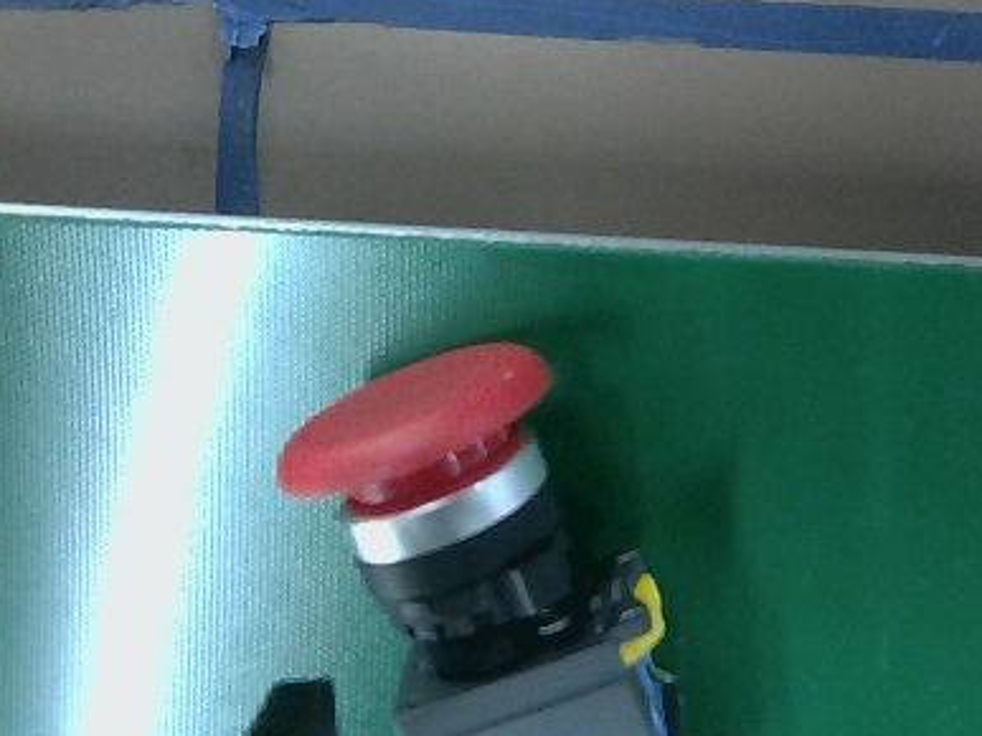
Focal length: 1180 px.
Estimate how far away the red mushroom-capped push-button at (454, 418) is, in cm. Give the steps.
True size: about 4.0 cm
Opposite edges: (285, 487), (551, 380)
Size in pixels = sqrt((551 - 285)^2 + (487 - 380)^2) = 287 px
Distance = focal length * true size / size in pixels = 1180 * 4.0 / 287 = 16.4 cm
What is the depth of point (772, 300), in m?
0.177
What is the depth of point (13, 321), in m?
0.185
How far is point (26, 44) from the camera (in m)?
0.252
